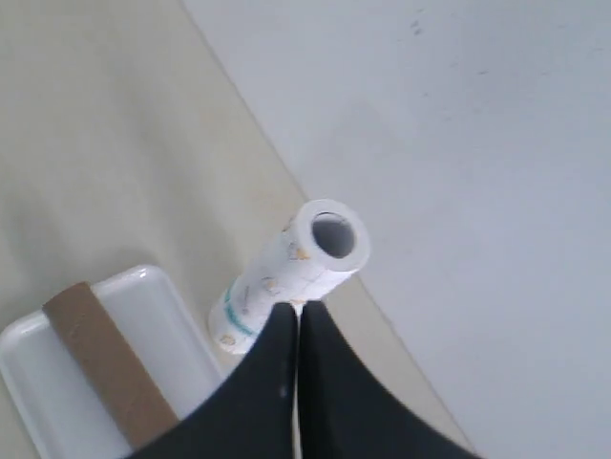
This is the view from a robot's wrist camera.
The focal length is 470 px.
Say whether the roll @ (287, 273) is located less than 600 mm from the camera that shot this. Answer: yes
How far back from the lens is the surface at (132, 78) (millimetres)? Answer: 752
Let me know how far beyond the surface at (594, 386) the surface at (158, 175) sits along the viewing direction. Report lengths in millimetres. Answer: 147
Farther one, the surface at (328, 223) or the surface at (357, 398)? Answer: surface at (328, 223)
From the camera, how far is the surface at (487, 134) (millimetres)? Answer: 530
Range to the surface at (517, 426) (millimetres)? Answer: 630
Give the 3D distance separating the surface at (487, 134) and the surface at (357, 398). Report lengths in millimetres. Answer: 509
